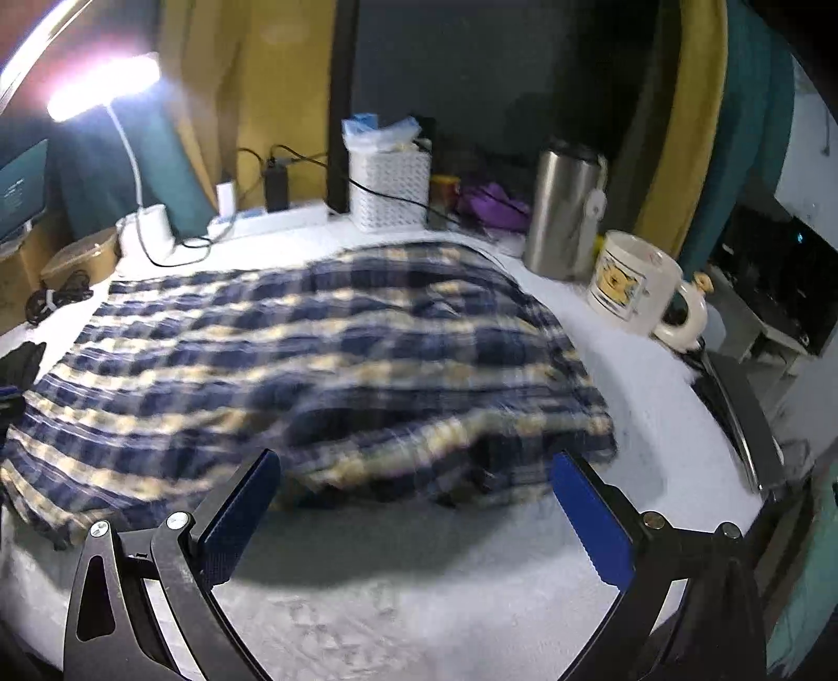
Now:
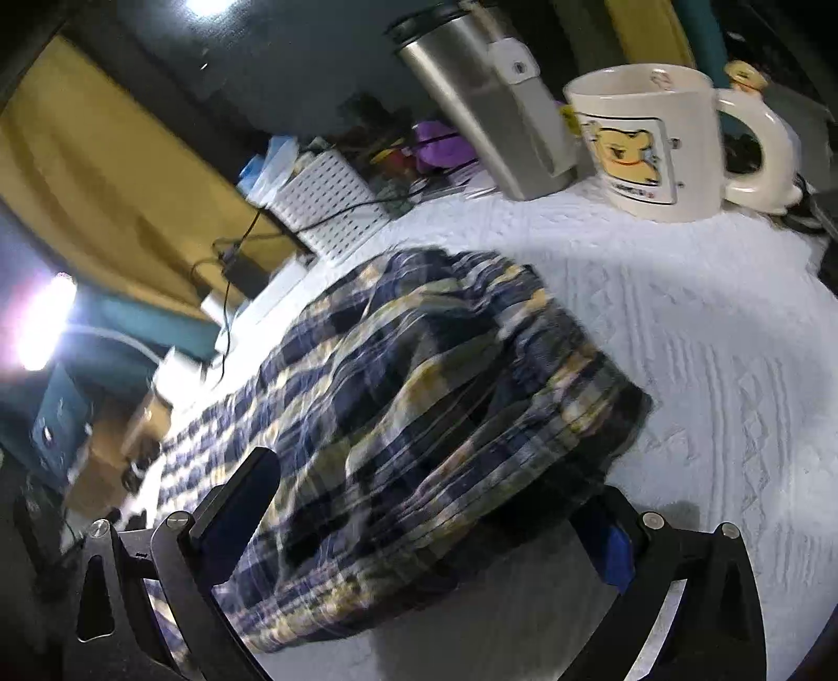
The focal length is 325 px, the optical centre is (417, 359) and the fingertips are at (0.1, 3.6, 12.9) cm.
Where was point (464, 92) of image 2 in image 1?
[555, 198]
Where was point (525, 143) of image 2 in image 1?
[563, 245]
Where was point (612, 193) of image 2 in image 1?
[593, 298]
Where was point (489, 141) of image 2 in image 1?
[544, 230]
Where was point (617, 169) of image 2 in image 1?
[607, 288]
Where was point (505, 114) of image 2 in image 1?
[566, 224]
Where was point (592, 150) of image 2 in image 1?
[597, 271]
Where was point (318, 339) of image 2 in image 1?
[391, 282]
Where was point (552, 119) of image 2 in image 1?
[588, 243]
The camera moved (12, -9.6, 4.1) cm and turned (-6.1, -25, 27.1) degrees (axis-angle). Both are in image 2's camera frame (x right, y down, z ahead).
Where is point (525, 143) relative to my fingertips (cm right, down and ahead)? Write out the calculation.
Same point in image 1: (563, 245)
Lens distortion: large, but it has little effect on this depth
Corrected for the turn = (563, 245) rotated by (6.1, 25, -27.1) degrees = (682, 40)
Shift in x = 682 - 525 = 157 px
Pixels from centre = 682 - 417 = 265 px
Depth = (focal length * move right - pixels from centre * move ahead) / shift = (325 * 12 - 265 * 4.1) / 157 = (3900 - 1086.5) / 157 = 2813.5 / 157 = 17.9 cm
Right of the camera: about 7.5 cm
Down from the camera: about -15.0 cm
From the fingertips = (right, down, depth) - fingertips = (7.5, -15.0, 17.9) - (0.1, 3.6, 12.9) = (7.4, -18.6, 5.0) cm
Is that point where the fingertips would close? no
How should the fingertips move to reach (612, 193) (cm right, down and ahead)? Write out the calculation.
Same point in image 1: (593, 298)
Lens distortion: large, but it has little effect on this depth
Corrected for the turn = (593, 298) rotated by (6.1, 25, -27.1) degrees = (770, 72)
Shift in x = 770 - 612 = 158 px
Pixels from centre = 770 - 417 = 353 px
Depth = (focal length * move right - pixels from centre * move ahead) / shift = (325 * 12 - 353 * 4.1) / 158 = (3900 - 1447.3) / 158 = 2452.7 / 158 = 15.5 cm
Right of the camera: about 12.1 cm
Down from the camera: about -10.3 cm
From the fingertips = (right, down, depth) - fingertips = (12.1, -10.3, 15.5) - (0.1, 3.6, 12.9) = (12.0, -13.9, 2.6) cm
Is that point where the fingertips would close? no
